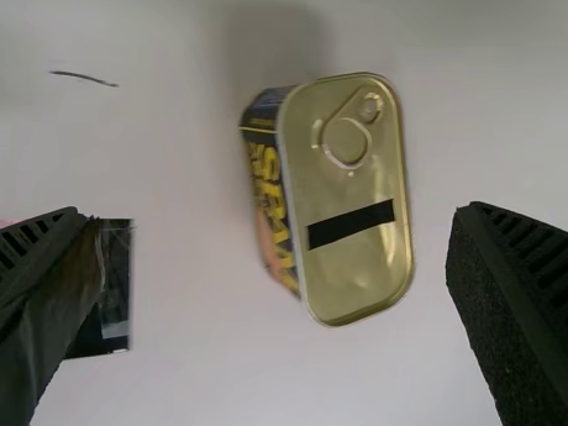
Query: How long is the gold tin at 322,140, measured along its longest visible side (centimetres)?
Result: I'd say 9.1 cm.
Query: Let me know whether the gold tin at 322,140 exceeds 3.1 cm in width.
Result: Yes.
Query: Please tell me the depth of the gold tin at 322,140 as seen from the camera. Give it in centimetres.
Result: 16.5 cm, roughly.
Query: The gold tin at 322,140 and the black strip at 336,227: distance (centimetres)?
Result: 3.3 cm or so.
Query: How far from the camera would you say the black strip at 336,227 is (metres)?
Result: Roughly 0.174 m from the viewpoint.
